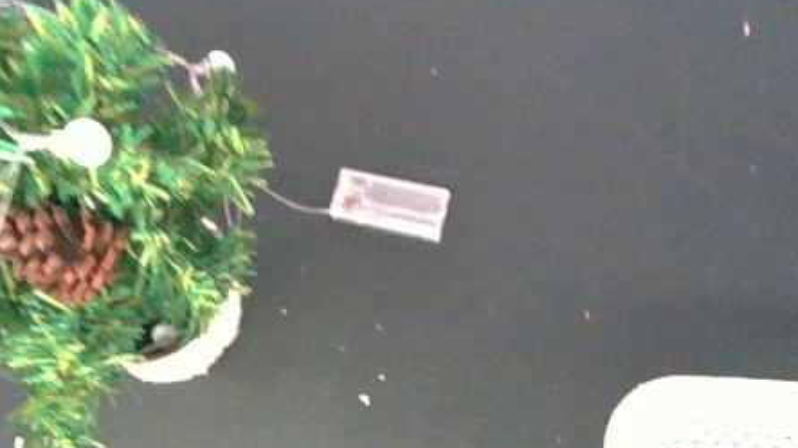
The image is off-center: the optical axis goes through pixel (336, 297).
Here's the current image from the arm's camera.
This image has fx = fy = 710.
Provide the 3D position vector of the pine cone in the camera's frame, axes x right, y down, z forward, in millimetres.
(-98, -17, 256)
